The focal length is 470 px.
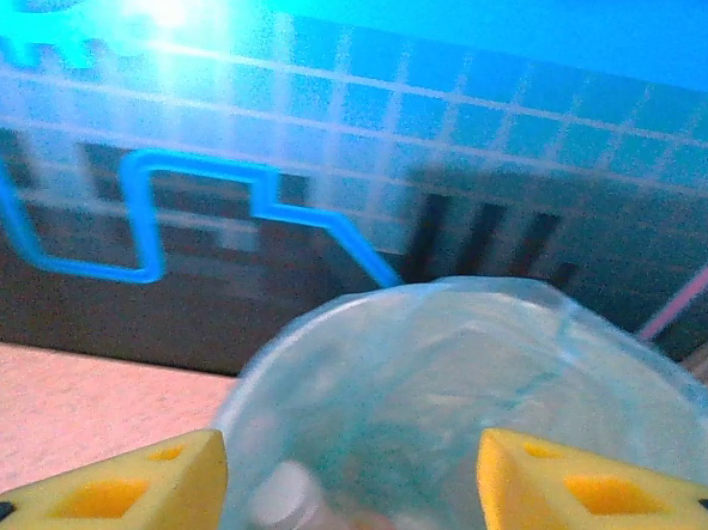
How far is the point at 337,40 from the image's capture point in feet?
0.93

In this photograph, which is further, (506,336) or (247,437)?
(506,336)

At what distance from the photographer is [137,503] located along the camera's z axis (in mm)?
62

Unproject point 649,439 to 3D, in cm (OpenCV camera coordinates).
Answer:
(16.5, 9.8, 26.0)

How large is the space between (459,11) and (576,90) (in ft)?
0.29

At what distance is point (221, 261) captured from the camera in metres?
0.42

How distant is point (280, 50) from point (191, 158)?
0.360ft

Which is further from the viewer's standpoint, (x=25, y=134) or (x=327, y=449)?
(x=25, y=134)

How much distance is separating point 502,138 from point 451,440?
0.23m

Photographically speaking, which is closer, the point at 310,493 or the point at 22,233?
the point at 310,493

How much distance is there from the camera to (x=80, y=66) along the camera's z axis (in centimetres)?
30.4

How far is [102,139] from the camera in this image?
0.34 meters

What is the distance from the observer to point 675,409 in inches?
9.72

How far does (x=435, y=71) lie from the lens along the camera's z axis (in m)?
0.29

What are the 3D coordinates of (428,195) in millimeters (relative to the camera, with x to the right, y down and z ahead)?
(56, -52, 358)

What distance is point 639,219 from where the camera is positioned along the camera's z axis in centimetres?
35.7

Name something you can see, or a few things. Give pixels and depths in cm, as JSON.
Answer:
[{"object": "blurred white-capped bottle", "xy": [290, 507], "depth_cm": 23.7}]

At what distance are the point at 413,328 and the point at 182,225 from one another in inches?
9.02
